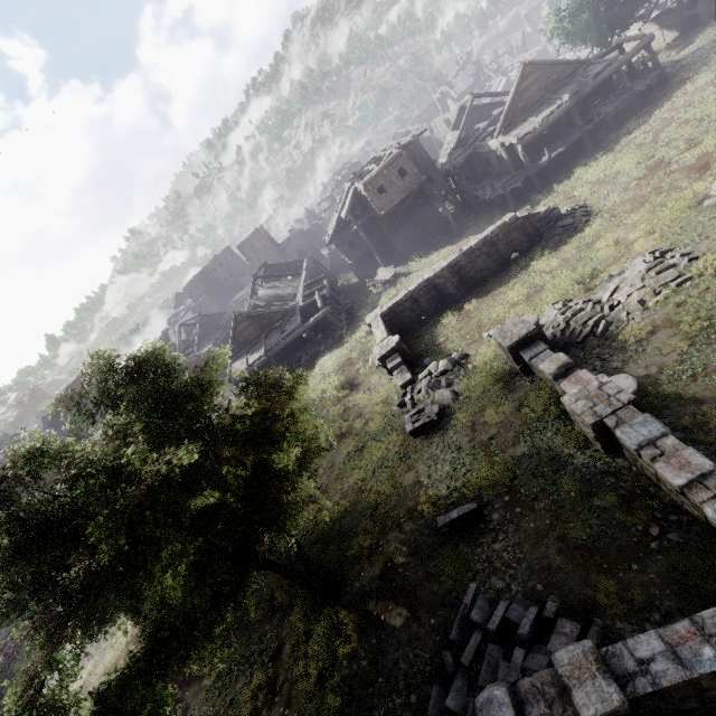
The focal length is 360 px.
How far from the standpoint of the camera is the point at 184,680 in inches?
486

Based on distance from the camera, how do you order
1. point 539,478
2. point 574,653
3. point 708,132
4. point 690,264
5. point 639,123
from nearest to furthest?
point 574,653 → point 539,478 → point 690,264 → point 708,132 → point 639,123

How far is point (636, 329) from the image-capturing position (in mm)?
12211

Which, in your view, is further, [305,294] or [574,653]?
[305,294]

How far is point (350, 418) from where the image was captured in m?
19.6

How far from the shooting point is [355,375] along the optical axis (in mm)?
23266

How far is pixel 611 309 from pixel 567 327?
1.63 meters

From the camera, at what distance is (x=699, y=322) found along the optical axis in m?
10.6

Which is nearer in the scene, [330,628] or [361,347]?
[330,628]

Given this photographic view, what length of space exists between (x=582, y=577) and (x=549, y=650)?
186 cm

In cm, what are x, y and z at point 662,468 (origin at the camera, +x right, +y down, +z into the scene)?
(638, 230, 749)

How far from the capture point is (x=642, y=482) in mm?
8750

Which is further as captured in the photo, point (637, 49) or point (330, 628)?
point (637, 49)

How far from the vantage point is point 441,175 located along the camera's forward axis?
34.7m

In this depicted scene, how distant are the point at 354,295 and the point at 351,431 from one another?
23096mm

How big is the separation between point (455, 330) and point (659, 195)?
11253 millimetres

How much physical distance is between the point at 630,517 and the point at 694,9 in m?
49.1

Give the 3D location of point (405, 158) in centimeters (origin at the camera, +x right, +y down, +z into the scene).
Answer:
(419, -1760, 3155)

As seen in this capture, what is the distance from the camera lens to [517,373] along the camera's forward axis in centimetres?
1446

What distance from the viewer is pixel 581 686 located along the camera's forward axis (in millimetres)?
5066

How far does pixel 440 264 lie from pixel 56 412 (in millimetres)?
90989

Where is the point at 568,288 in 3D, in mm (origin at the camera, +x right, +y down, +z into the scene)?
(9526, -3159, 16172)

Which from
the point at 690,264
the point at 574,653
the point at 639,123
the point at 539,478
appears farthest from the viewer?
the point at 639,123
